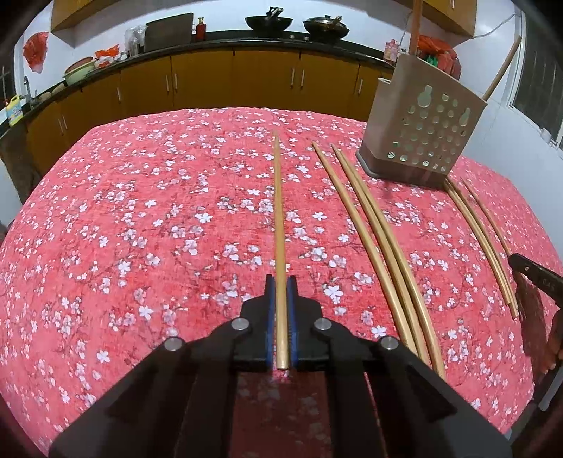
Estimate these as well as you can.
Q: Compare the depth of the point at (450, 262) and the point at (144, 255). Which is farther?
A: the point at (450, 262)
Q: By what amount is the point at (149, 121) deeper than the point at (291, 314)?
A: about 7.8 inches
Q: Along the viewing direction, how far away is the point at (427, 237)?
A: about 6.7 inches
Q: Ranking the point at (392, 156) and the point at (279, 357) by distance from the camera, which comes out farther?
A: the point at (392, 156)
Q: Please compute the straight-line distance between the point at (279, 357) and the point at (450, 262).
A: about 6.9 inches
